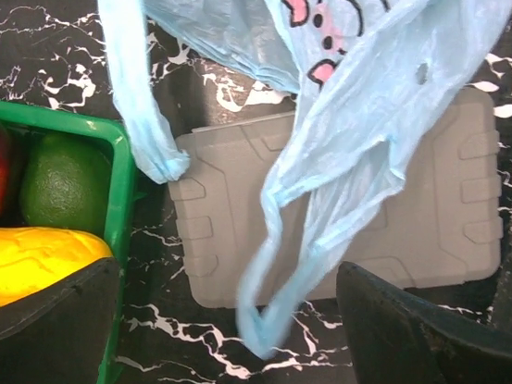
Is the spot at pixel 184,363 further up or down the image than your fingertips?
Down
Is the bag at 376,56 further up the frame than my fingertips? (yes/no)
Yes
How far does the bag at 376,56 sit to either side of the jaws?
70 mm right
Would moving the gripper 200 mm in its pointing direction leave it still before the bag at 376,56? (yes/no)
No
